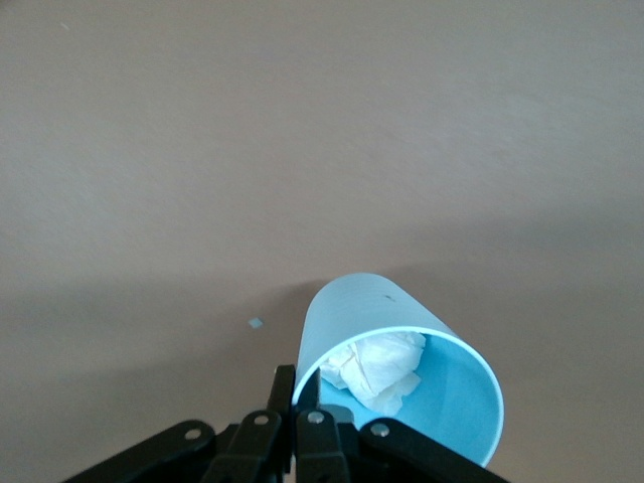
real distance the white scrap at 377,371 to the spot at pixel 307,221 ... 10cm
the white scrap at 377,371 observed depth ... 20cm
the spot at pixel 307,221 depth from viewpoint ... 25cm
